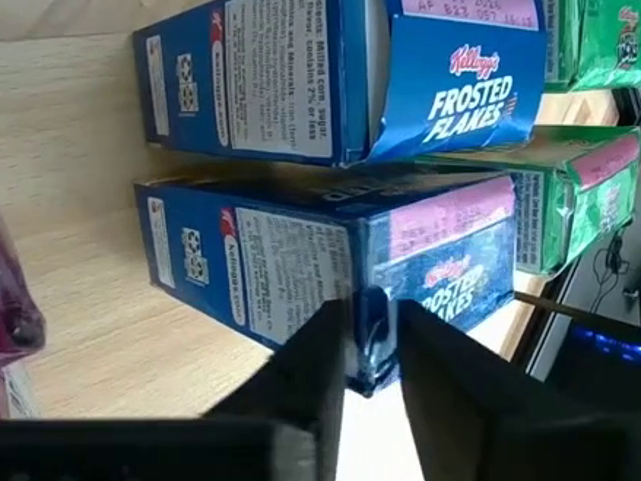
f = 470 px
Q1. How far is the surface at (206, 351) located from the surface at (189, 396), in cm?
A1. Straight line: 2.2 centimeters.

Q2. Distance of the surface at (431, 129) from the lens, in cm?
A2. About 10.6 centimeters from the camera.

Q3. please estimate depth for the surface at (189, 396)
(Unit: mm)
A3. It's roughly 224 millimeters from the lens.

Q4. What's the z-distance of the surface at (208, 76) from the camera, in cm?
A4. Roughly 13.8 centimeters from the viewpoint.

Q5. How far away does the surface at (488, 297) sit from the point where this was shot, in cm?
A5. Roughly 13.4 centimeters from the viewpoint.

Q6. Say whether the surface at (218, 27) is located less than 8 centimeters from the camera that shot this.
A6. No

